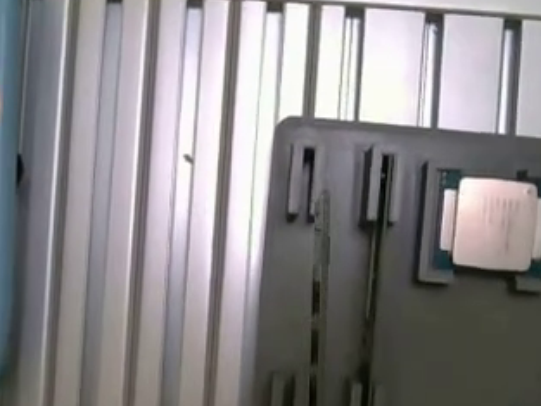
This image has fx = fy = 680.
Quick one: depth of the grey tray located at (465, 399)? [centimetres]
32.3 centimetres

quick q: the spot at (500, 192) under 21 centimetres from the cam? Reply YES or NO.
NO

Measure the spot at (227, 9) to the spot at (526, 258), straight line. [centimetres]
19.0 centimetres

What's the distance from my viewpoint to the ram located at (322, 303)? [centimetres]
32.4 centimetres

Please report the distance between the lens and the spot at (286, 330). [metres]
0.326 metres

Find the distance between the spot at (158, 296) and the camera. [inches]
13.3 inches

